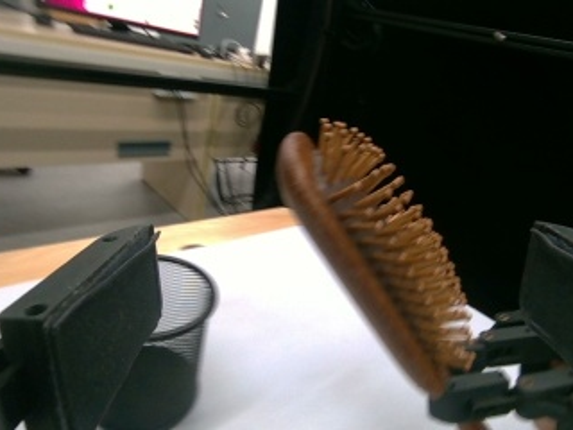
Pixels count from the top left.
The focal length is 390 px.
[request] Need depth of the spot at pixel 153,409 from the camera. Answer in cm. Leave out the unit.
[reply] 26.8
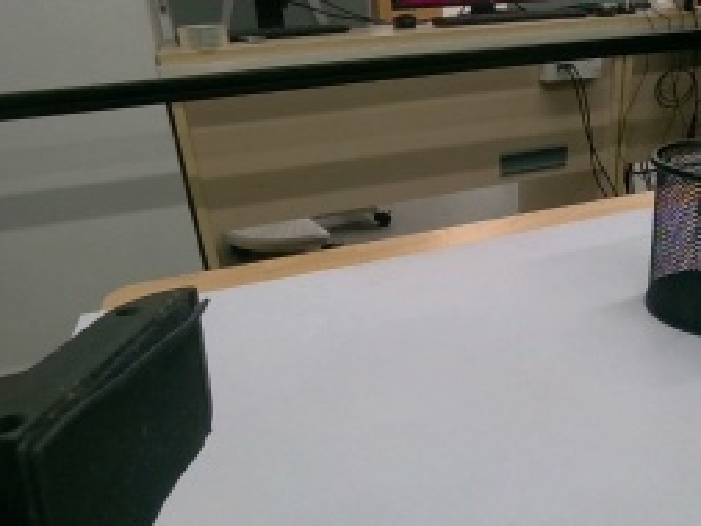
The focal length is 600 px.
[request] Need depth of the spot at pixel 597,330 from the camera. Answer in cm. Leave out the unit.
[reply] 34.8
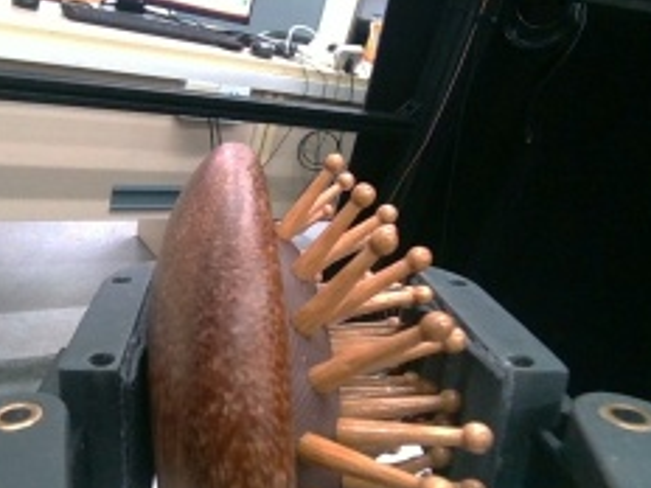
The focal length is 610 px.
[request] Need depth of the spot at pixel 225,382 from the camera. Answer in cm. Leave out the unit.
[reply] 6.9
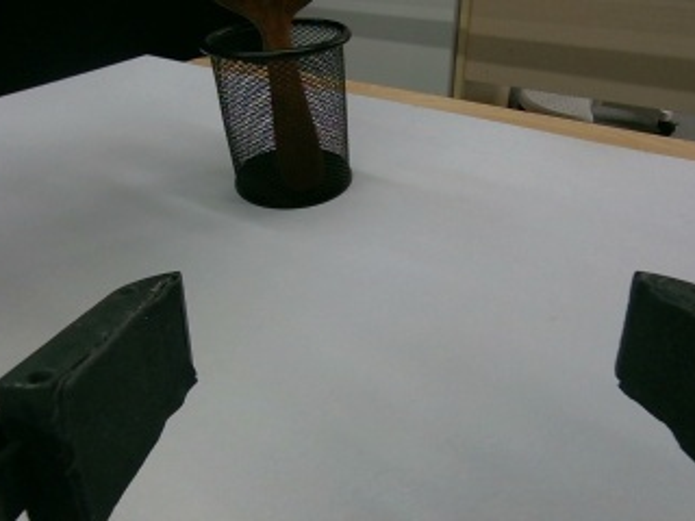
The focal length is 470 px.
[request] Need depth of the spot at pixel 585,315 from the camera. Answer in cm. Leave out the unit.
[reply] 22.2
